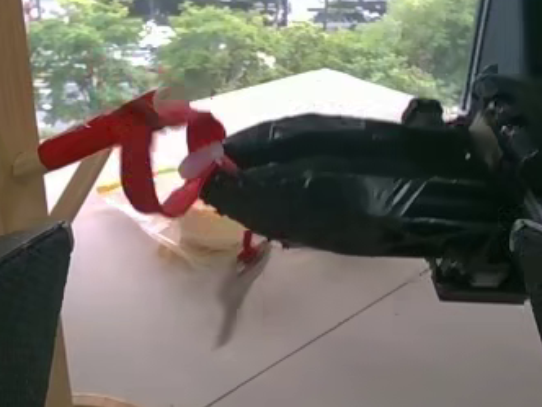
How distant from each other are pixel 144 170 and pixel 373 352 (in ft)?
0.867

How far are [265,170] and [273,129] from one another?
0.013 m

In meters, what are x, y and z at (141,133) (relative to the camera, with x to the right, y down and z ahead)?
(-0.032, -0.017, 0.159)

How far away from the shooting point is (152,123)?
6.19 inches

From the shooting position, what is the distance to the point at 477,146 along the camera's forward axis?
16.9 centimetres

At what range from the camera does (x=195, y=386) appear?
1.174 feet

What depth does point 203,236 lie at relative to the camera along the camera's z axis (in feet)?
1.559

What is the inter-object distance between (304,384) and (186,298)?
0.356 feet

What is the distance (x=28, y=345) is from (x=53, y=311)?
0.037 feet

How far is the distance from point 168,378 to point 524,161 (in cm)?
26.5

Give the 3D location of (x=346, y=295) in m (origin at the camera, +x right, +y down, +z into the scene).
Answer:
(0.051, 0.062, 0.443)

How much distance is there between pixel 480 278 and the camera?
164mm

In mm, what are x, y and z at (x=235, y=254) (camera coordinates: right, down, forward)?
(-27, 38, 482)

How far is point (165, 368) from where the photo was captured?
36.9 centimetres

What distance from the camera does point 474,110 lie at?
0.579ft

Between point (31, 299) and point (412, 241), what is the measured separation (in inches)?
3.99

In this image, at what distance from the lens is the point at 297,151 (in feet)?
0.543

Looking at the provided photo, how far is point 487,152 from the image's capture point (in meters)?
0.166
